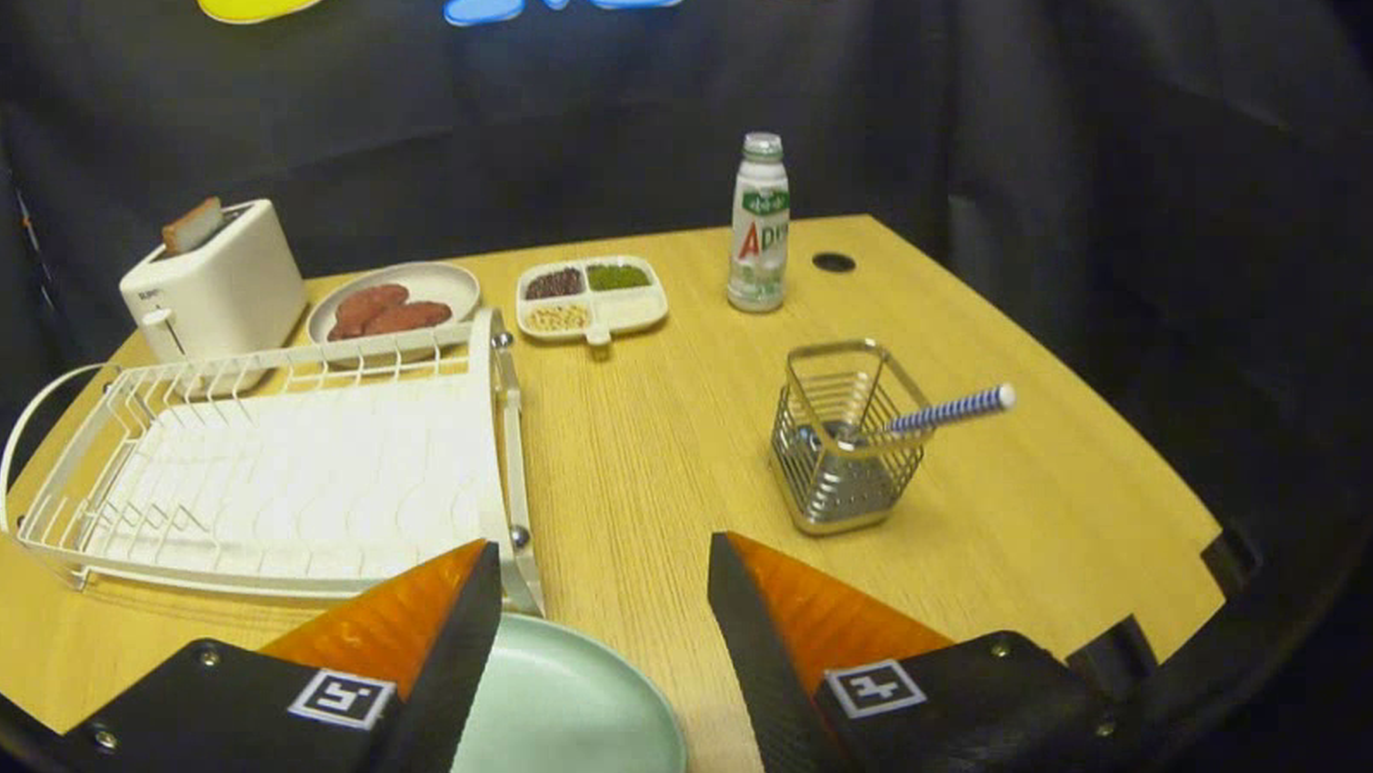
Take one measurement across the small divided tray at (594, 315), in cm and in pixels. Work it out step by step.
Real size ≈ 15.5 cm
Edges: (515, 300), (666, 300)
Apparent size = 666 - 515 = 151 px
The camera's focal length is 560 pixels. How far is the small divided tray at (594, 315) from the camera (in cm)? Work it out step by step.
Depth = focal length · real size / apparent size = 560 · 15.5 / 151 = 57.5 cm
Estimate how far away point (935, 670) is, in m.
0.061
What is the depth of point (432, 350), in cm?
47.1
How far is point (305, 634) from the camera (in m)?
0.083
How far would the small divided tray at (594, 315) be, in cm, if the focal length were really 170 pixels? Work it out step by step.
Depth = focal length · real size / apparent size = 170 · 15.5 / 151 = 17.5 cm
